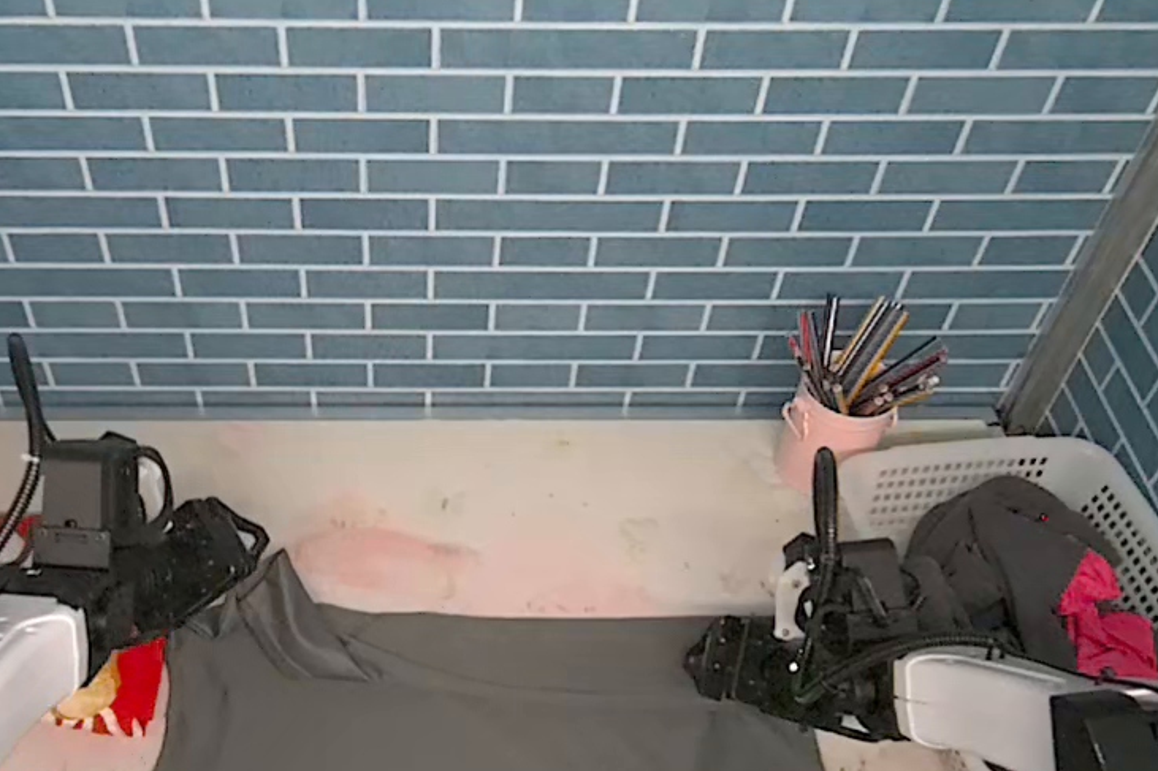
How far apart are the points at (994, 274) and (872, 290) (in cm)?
11.6
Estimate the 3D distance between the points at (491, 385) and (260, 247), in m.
0.290
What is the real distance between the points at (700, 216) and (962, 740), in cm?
57.7
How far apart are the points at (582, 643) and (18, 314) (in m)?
0.640
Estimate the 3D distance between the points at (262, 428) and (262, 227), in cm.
21.7
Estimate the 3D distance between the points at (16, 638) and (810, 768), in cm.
66.2
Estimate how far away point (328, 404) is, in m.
1.279
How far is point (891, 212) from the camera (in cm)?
108.5
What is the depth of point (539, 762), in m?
0.983
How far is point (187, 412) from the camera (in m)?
1.277
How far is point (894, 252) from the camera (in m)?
1.118
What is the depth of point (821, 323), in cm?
111.8
